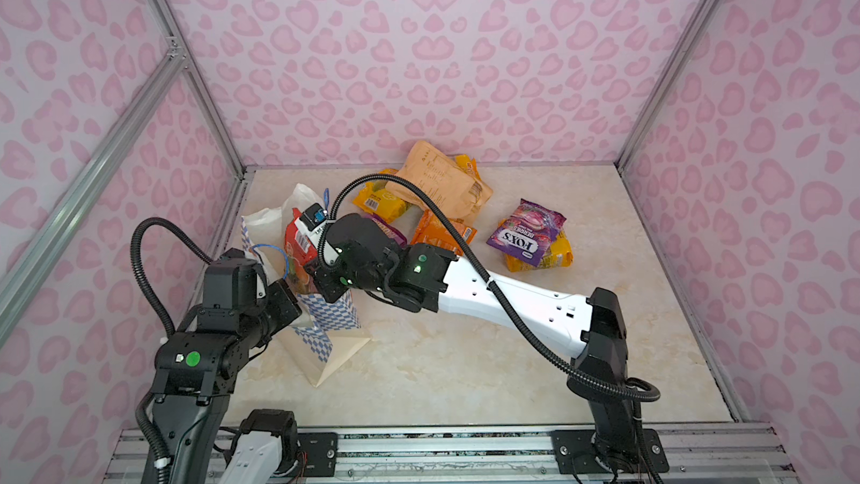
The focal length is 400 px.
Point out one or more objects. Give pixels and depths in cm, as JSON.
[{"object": "yellow orange snack behind pouch", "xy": [463, 158], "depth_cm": 119.8}, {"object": "aluminium frame strut", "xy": [151, 94], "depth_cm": 81.8}]
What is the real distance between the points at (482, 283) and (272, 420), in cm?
43.9
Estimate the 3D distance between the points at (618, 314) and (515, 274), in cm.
52.5
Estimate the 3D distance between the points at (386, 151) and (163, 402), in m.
0.884
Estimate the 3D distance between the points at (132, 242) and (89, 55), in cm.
45.2
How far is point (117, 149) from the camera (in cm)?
71.4
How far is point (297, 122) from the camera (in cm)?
113.7
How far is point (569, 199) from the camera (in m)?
1.164
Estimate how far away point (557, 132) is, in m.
1.182
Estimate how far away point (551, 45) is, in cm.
98.5
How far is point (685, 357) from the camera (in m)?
0.871
